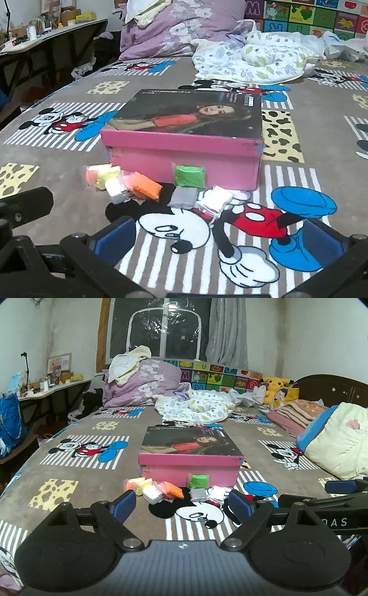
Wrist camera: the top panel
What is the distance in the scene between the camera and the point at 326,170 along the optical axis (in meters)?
0.498

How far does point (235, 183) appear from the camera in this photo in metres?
0.465

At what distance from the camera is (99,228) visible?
16.13 inches

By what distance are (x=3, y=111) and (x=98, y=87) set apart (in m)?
0.717

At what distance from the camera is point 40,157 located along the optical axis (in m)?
0.596

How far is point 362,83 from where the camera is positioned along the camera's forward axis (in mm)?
978

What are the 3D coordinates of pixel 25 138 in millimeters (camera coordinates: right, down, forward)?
(-472, -35, 695)

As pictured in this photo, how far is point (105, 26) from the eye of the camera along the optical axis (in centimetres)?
195.6

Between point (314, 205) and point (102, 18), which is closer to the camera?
point (314, 205)

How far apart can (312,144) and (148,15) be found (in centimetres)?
114.8

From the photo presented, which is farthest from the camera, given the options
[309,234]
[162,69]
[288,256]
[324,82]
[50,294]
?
[162,69]

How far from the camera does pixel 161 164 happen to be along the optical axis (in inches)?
18.64

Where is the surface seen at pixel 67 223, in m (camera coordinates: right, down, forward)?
(-0.204, 0.124, 0.421)

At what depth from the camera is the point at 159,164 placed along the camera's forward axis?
0.474 meters

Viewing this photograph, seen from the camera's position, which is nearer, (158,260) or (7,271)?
(7,271)

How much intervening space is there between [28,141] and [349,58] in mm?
1631

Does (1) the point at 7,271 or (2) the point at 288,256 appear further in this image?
(2) the point at 288,256

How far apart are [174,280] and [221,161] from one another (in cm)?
20.9

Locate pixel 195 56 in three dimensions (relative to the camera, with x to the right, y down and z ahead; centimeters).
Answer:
(4.5, -43.2, 120.3)

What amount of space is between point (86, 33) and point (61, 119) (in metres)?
1.565

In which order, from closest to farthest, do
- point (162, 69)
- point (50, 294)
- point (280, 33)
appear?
point (50, 294) < point (162, 69) < point (280, 33)

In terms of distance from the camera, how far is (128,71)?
3.854 ft

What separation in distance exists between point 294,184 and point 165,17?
119.7 centimetres
